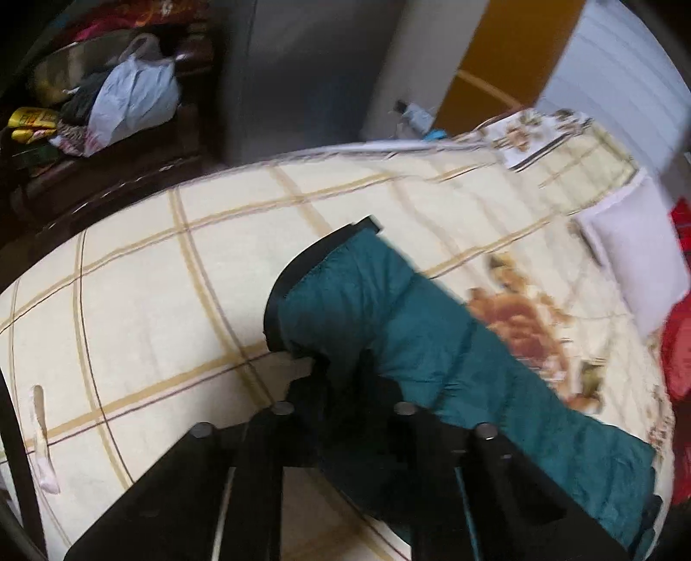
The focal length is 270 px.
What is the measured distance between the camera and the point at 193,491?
0.133 feet

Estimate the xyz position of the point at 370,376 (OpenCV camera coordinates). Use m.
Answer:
(0.009, 0.032, 0.094)

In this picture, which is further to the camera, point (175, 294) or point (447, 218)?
point (447, 218)

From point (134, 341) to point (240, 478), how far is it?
0.110 m

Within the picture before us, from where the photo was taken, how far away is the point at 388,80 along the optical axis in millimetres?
972

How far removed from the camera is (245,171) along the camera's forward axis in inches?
7.93

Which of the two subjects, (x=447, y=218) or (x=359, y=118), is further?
(x=359, y=118)

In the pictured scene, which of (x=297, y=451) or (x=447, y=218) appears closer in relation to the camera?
(x=297, y=451)

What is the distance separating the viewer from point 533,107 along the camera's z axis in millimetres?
582

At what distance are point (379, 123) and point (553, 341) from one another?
1256mm

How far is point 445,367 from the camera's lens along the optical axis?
0.117 metres

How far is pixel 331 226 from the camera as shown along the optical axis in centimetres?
19.0

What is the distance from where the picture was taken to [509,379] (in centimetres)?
12.6

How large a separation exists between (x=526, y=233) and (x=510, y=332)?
0.510 ft

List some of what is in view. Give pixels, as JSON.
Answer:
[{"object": "black cuff", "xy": [302, 268]}]

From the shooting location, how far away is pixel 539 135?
1.477ft

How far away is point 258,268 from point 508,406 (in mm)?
165

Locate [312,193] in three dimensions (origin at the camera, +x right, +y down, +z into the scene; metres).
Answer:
(-0.027, -0.078, 0.205)
